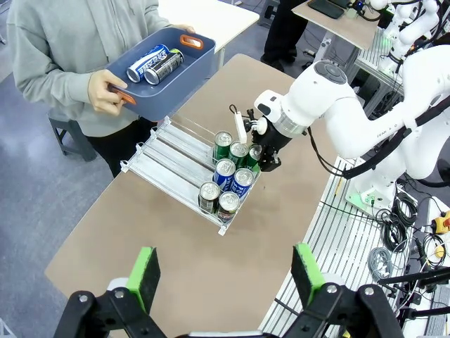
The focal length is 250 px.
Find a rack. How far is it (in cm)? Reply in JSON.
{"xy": [174, 160], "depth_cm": 79.5}
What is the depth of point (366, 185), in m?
0.934
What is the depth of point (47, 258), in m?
1.325
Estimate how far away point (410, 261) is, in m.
0.864
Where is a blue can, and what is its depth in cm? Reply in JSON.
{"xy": [226, 168], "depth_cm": 64.8}
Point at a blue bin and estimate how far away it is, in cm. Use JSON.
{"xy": [150, 101], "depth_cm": 52.5}
